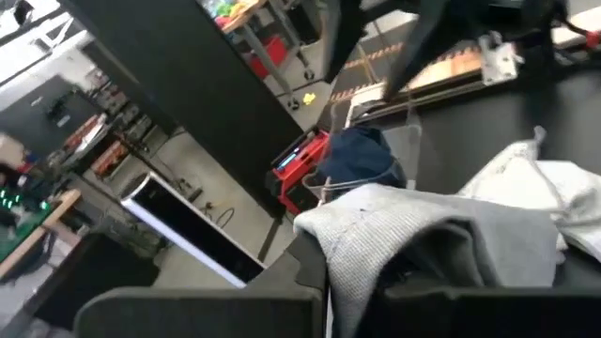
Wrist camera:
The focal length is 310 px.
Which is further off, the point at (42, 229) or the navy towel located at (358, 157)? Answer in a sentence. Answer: The point at (42, 229) is further away.
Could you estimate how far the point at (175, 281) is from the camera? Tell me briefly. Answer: Roughly 2.3 m from the viewpoint.
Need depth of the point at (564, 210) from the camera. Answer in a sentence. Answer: The camera is 0.3 m from the point at (564, 210).
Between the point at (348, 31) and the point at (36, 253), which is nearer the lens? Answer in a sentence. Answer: The point at (348, 31) is closer to the camera.
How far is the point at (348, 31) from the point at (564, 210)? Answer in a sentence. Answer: The distance is about 0.3 m.
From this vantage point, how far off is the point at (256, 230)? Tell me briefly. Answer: 2.1 m.
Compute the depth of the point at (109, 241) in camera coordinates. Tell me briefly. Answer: Depth: 2.2 m.
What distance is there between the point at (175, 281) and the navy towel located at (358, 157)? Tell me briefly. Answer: Approximately 2.3 m.
